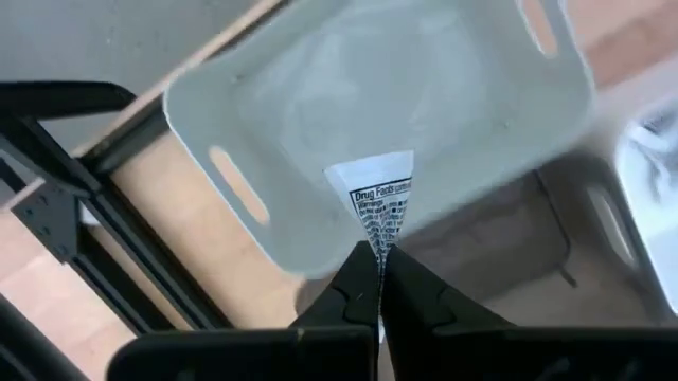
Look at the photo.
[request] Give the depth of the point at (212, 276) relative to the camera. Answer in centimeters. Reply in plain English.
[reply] I'd say 30.8 cm.
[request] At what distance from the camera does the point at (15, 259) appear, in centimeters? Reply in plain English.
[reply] Depth: 31.8 cm.
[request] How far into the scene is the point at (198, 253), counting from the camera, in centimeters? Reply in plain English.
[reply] I'd estimate 30.1 cm.
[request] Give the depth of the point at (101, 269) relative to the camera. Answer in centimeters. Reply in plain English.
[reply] It's 29.4 cm away.
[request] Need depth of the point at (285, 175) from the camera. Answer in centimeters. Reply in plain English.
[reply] Depth: 27.0 cm.
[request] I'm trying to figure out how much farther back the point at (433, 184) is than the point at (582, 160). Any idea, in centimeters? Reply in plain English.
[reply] 5.5 cm more distance.
